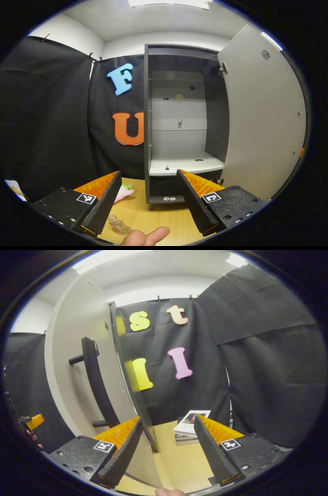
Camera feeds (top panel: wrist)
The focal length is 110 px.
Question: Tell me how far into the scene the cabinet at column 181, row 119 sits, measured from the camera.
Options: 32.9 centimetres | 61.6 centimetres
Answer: 61.6 centimetres

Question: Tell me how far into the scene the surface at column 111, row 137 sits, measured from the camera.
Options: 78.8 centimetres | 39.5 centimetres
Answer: 78.8 centimetres

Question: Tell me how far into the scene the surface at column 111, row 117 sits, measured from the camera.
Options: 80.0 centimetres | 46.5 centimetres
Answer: 80.0 centimetres

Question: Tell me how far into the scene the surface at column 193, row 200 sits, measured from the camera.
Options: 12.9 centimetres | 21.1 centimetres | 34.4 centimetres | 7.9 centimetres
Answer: 7.9 centimetres

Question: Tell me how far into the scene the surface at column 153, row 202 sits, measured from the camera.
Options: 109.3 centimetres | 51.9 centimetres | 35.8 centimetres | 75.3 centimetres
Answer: 35.8 centimetres

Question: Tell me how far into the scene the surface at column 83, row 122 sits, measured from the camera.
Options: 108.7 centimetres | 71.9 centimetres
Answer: 71.9 centimetres

